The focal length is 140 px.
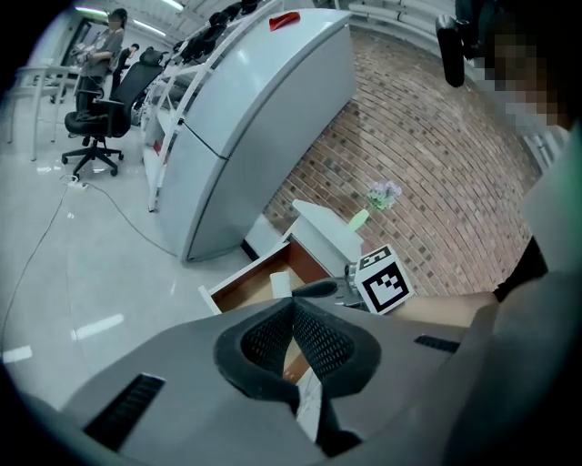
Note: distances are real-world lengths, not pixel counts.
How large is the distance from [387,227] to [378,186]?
1.036 feet

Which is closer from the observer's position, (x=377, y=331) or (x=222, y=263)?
(x=377, y=331)

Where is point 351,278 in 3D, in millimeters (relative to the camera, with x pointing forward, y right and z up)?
(208, 96, -77)

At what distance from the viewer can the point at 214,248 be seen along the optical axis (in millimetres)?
898

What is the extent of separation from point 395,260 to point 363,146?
93.4 cm

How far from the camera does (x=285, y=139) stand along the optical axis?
0.64 metres

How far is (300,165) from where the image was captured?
0.96 metres

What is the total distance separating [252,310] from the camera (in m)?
0.08

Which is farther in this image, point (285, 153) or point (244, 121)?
point (285, 153)

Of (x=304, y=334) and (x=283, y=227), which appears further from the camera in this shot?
(x=283, y=227)

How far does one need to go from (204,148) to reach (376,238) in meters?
1.06

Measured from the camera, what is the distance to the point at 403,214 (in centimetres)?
73.3

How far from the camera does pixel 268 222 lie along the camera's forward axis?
1.12 meters

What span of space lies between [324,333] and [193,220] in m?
0.71

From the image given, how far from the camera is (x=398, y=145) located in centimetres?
67.5

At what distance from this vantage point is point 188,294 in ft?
2.12

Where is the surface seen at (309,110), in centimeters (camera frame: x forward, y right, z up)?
(56.9, 8.9, 62.2)

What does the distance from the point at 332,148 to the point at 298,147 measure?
25.9cm

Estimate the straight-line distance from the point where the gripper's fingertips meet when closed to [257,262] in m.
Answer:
0.28

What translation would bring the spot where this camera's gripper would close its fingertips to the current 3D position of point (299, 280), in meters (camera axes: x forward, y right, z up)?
(0.396, 0.020, -0.132)

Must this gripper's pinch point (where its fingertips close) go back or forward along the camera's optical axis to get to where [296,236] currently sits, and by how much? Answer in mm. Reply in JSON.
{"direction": "forward", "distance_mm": 312}

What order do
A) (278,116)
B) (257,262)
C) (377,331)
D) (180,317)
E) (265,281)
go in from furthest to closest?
(180,317), (278,116), (265,281), (257,262), (377,331)

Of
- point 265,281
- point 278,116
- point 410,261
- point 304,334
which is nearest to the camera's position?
point 304,334

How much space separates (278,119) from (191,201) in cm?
54.0

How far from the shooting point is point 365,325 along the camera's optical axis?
0.200 ft

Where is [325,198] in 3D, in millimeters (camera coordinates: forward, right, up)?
(927, 228, 230)

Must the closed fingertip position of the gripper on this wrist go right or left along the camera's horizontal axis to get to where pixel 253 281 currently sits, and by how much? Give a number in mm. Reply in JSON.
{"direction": "left", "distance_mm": 136}
